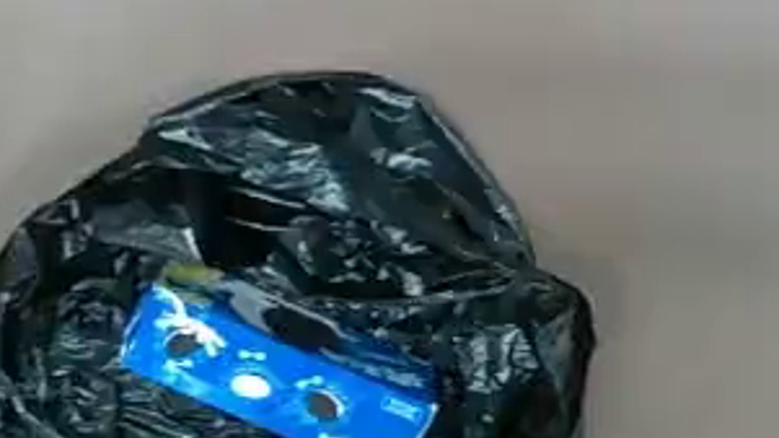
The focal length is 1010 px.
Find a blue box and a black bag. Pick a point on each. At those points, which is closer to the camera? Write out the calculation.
Blue box: pixel (192, 340), depth: about 55.9 cm
Black bag: pixel (324, 190), depth: about 50.5 cm
Depths: 50.5 < 55.9
Closer to the camera: black bag
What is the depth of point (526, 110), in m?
0.60
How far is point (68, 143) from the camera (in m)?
0.59
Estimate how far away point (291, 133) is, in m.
0.51
